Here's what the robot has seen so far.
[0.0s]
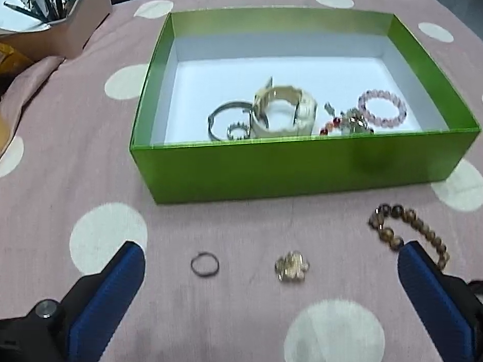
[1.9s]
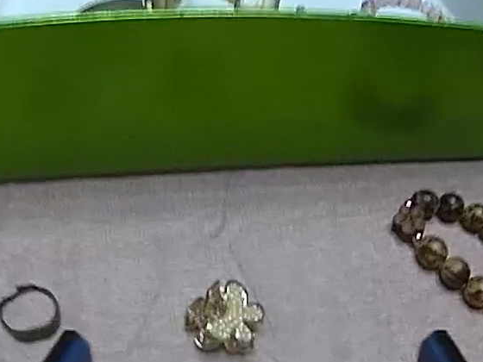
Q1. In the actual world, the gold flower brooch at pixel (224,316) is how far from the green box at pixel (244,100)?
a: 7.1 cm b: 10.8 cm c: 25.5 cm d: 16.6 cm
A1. a: 7.1 cm

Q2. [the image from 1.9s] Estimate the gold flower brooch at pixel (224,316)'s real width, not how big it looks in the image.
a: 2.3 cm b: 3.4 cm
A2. a: 2.3 cm

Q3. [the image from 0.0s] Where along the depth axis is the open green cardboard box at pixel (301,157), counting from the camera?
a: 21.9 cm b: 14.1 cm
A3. a: 21.9 cm

